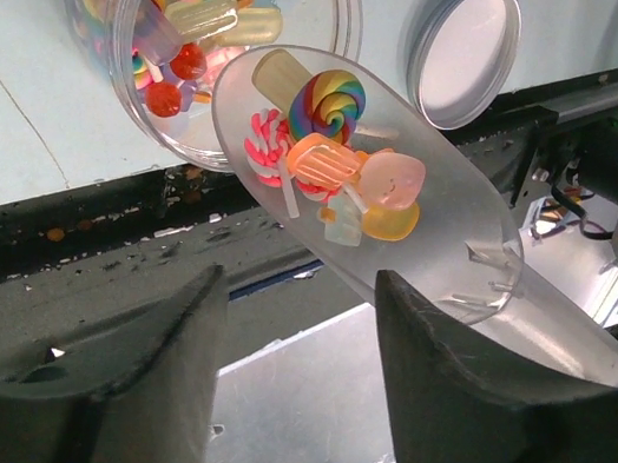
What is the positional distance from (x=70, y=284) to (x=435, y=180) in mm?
171

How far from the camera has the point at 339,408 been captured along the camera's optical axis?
1.546ft

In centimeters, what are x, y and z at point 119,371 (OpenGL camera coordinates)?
(-2.8, -2.1, -7.5)

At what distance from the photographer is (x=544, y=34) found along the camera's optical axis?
1.132 ft

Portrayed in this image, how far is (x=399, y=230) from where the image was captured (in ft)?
0.539

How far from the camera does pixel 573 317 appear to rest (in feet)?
0.625

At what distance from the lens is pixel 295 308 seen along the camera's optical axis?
0.341 metres

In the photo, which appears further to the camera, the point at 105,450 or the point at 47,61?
the point at 47,61

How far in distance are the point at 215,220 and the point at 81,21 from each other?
0.122 m

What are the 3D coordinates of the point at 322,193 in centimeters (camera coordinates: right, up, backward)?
(0.4, 1.2, -16.0)

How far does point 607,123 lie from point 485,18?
224 millimetres

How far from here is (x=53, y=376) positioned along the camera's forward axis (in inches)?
2.84

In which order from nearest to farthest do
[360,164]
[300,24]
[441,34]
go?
1. [360,164]
2. [300,24]
3. [441,34]

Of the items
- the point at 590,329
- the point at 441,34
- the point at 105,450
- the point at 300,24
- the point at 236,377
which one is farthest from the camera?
the point at 236,377

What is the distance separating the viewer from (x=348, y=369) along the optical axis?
1.437 ft

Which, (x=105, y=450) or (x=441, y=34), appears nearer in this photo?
(x=105, y=450)

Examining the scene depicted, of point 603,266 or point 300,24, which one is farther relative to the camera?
point 603,266

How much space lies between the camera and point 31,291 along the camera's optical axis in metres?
0.223

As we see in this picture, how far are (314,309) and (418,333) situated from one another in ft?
0.867

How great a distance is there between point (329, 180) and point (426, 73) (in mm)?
166

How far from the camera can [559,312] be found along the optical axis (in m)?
0.187

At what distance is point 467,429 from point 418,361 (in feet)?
0.087

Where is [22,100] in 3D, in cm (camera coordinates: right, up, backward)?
(-10.3, 4.7, -18.0)
